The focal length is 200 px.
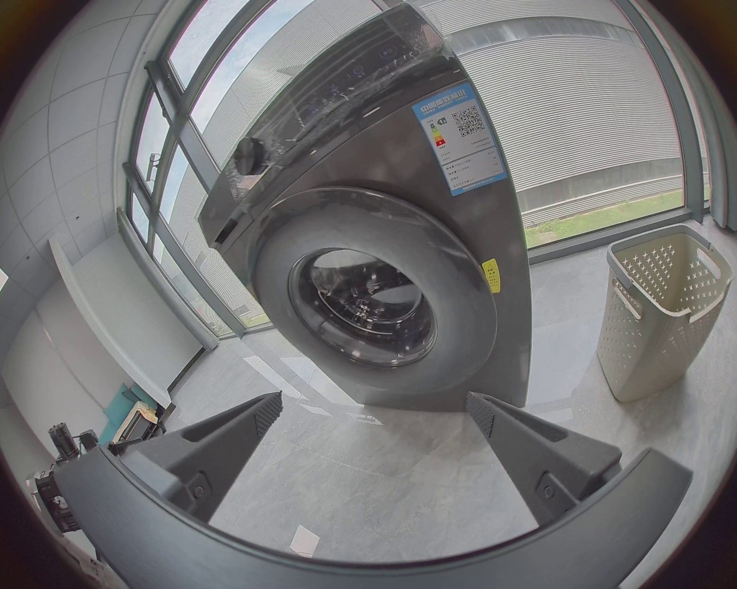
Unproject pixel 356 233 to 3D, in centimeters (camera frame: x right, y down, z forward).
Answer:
(-1.9, -8.8, 28.1)

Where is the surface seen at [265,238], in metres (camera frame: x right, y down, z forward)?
(-0.194, -0.104, 0.342)

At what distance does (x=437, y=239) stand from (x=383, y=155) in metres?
0.123

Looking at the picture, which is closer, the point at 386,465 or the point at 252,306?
the point at 386,465

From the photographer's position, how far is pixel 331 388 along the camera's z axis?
893 millimetres

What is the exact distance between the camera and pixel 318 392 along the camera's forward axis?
36.02 inches

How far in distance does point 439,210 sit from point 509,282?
0.140 meters

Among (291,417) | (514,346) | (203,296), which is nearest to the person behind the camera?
(514,346)

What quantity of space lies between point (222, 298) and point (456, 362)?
8.606ft

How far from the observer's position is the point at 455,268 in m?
0.261

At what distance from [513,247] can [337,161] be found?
0.245 metres

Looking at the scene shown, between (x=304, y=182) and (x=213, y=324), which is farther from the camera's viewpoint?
(x=213, y=324)

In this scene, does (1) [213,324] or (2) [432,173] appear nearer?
(2) [432,173]

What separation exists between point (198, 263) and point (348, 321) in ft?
7.560

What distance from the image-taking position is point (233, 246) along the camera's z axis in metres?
0.385

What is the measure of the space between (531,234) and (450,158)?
3.193 ft

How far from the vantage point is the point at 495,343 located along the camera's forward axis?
12.29 inches

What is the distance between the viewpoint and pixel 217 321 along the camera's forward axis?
2.423 m

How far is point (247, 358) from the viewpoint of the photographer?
5.604ft

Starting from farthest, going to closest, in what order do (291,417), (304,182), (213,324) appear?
(213,324) > (291,417) > (304,182)

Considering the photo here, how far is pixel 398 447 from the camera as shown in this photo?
52.6cm

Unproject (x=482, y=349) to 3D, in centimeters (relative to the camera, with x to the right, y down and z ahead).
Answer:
(20.9, 10.4, 32.8)

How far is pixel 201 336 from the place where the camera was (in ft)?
8.296
